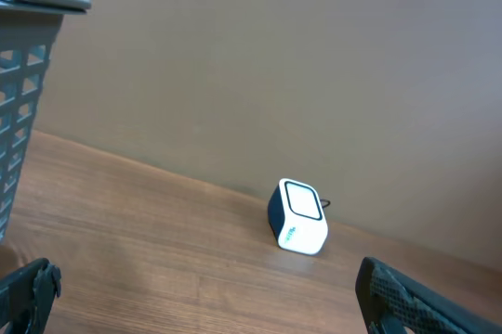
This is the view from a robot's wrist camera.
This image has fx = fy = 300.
- the white box-shaped scanner long side: 6 inches
- true width of the white box-shaped scanner: 4 inches
- distance from camera to the white box-shaped scanner: 21 inches
